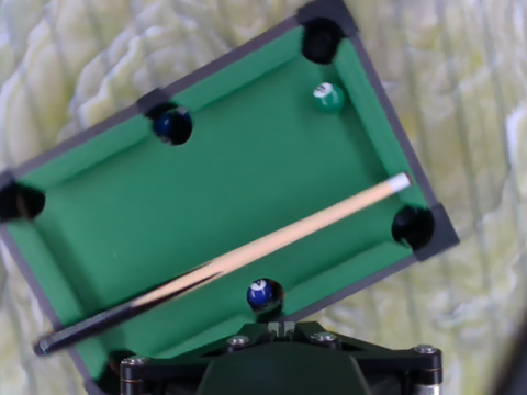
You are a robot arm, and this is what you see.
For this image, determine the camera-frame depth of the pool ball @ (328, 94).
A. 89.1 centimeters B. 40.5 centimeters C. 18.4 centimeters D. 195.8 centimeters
B
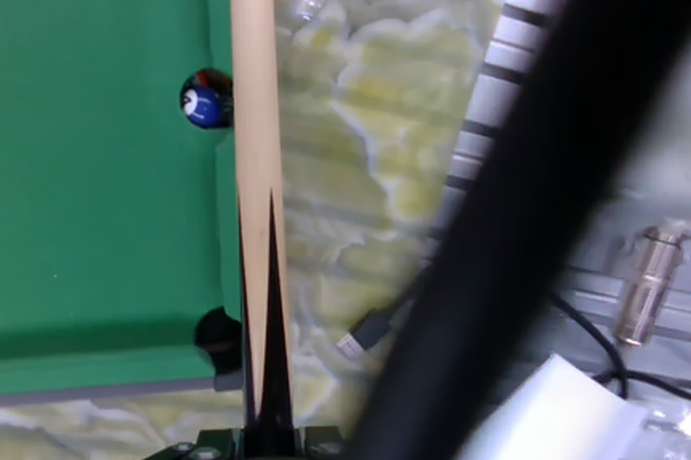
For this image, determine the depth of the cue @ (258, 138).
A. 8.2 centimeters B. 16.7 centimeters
B
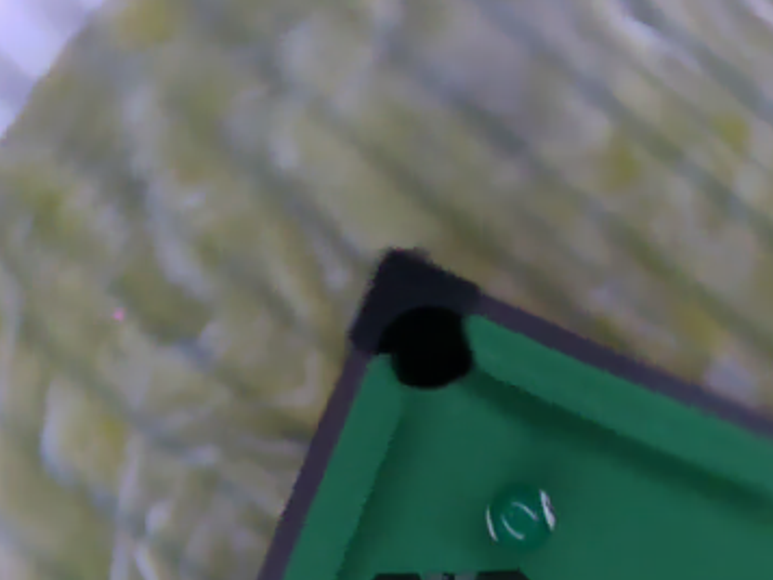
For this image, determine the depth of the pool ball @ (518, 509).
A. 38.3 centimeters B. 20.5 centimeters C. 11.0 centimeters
A
